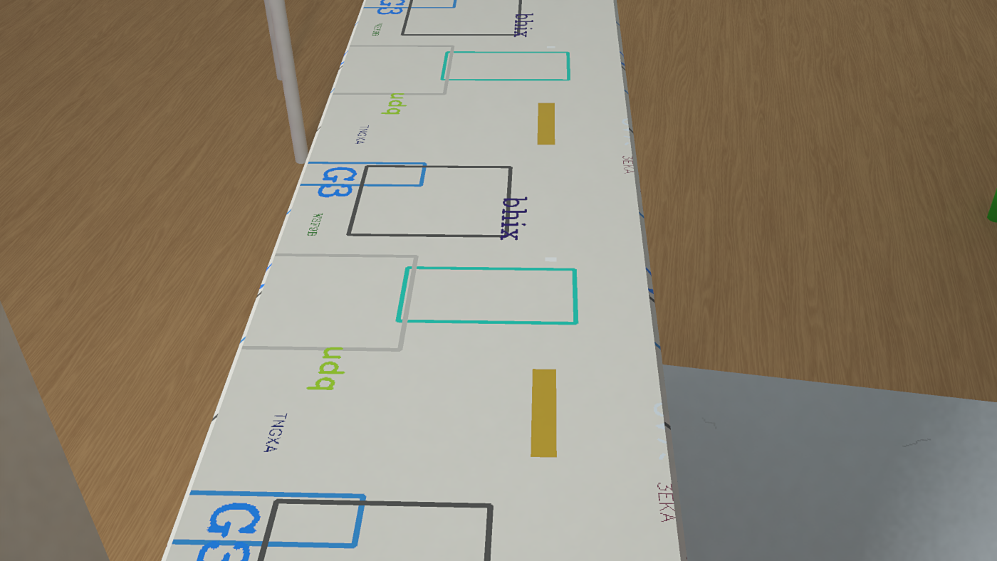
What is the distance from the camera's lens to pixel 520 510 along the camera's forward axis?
0.105 metres

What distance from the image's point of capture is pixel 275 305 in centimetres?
13.2

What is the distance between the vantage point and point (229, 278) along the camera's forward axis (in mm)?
1747

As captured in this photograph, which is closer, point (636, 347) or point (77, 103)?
point (636, 347)

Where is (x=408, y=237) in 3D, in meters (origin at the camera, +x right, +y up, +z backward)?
(-0.013, 0.006, -0.144)

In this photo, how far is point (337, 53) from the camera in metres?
2.433

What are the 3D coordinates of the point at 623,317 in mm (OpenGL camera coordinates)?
(16, -5, -129)

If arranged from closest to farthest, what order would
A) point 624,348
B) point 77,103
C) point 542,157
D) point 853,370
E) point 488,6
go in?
point 624,348 → point 542,157 → point 488,6 → point 853,370 → point 77,103

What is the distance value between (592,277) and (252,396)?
0.047 m

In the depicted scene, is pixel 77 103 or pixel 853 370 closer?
pixel 853 370

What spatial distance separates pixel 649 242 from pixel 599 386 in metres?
1.711

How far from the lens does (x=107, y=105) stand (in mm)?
2250

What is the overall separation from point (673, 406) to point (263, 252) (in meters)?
1.553

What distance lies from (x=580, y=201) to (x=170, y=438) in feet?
4.632

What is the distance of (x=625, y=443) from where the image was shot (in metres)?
0.112

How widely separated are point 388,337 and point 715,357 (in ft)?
4.884

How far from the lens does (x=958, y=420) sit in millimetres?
324

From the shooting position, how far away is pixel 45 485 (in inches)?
17.82

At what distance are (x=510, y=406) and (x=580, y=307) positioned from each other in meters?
0.020

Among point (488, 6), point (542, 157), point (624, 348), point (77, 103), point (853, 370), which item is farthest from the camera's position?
point (77, 103)

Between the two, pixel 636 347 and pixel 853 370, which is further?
pixel 853 370

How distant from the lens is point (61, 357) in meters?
1.595

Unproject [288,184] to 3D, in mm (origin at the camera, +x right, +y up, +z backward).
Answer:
(-413, 190, -1981)
